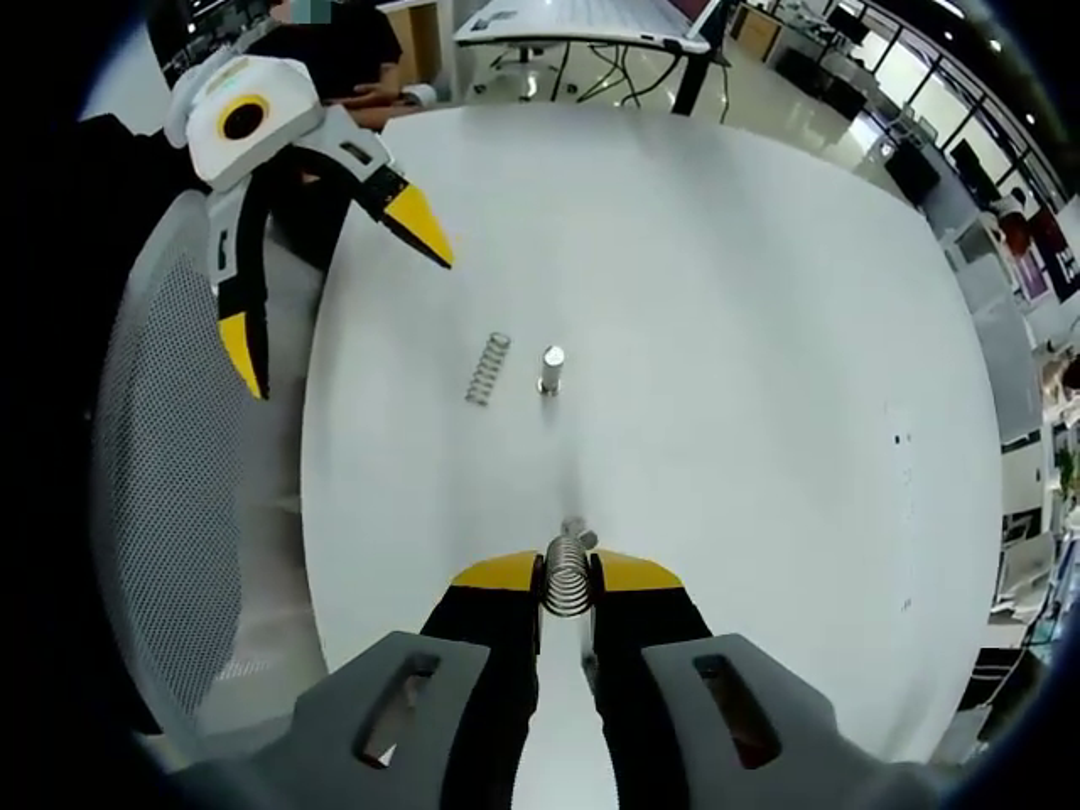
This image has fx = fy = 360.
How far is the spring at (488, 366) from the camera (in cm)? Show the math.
True span ≈ 5.6 cm
Edge pixels: (474, 404), (501, 333)
Apparent span = √((501 - 474)² + (404 - 333)²) = 76 px
Distance = focal length × true span / apparent span = 360 × 5.6 / 76 = 26.5 cm
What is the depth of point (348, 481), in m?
0.224
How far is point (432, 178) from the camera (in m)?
0.310
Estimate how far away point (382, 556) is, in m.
0.212
